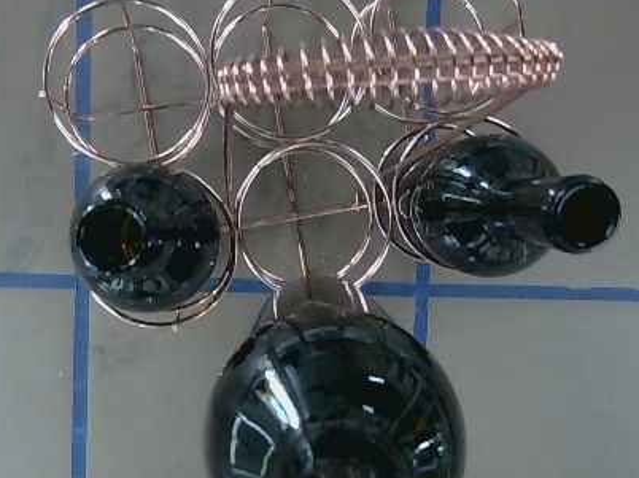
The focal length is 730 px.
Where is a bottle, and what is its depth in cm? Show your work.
Pixel: (485, 202)
Edge pixels: (508, 135), (508, 272)
Size in pixels = 272 - 135 = 137 px
True size ≈ 6.6 cm
Distance = focal length * true size / size in pixels = 730 * 6.6 / 137 = 35.2 cm
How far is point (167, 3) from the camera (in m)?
0.491
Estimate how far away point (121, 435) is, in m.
0.513
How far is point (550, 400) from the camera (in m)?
0.538
